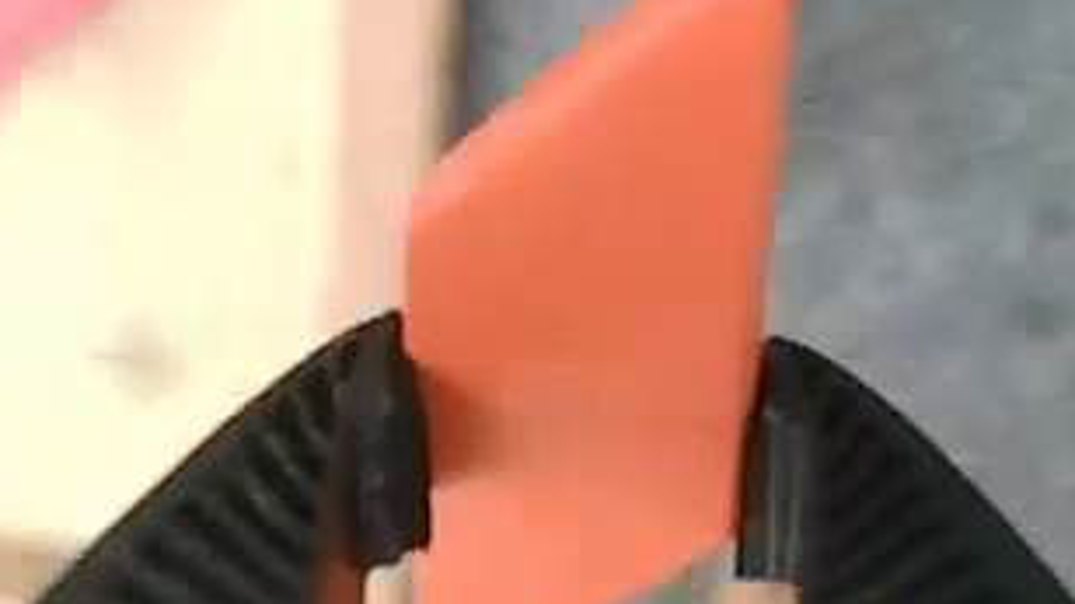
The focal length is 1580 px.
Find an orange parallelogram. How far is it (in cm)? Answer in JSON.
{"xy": [581, 242], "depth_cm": 11.3}
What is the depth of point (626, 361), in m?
0.118
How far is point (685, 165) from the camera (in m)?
0.108
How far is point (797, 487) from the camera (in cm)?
11.5
